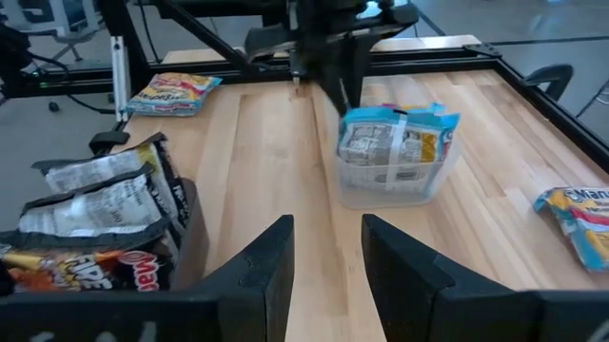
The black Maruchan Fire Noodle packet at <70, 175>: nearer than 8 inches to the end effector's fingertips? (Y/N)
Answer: N
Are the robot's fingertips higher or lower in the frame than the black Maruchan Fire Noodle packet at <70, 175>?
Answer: lower
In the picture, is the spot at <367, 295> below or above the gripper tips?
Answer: below
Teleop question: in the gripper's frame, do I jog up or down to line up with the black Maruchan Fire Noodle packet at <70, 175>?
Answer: down
